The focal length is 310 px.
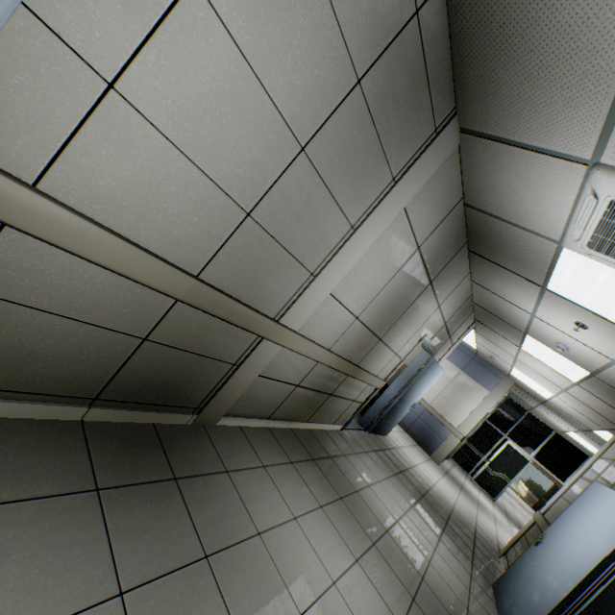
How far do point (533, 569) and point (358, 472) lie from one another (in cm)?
230

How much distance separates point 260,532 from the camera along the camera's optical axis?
2164 millimetres

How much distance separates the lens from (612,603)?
2791 millimetres

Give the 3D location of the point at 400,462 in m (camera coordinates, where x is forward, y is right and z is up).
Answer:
(6.29, 1.90, -3.17)

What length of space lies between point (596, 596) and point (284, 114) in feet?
15.7

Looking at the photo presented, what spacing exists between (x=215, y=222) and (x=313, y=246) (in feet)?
2.65

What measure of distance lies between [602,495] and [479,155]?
4.33 m

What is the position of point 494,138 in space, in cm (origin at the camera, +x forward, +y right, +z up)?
(235, 143, 129)

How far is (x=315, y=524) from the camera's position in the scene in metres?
2.68

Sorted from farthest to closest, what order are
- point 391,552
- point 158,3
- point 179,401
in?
point 391,552 → point 179,401 → point 158,3

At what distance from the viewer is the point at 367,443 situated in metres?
5.77

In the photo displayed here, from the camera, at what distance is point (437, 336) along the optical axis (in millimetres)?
5750

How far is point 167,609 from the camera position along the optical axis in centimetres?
140

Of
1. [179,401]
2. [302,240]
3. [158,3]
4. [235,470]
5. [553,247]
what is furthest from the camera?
[553,247]

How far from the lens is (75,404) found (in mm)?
1821

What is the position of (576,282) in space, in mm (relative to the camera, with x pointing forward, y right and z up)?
(3070, 2682, 245)

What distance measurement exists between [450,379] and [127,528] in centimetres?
978

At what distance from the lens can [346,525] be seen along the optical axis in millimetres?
3008

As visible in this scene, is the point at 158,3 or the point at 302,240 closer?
the point at 158,3

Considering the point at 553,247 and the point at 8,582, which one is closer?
the point at 8,582

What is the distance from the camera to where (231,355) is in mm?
2428

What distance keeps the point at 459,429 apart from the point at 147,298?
32.2 feet
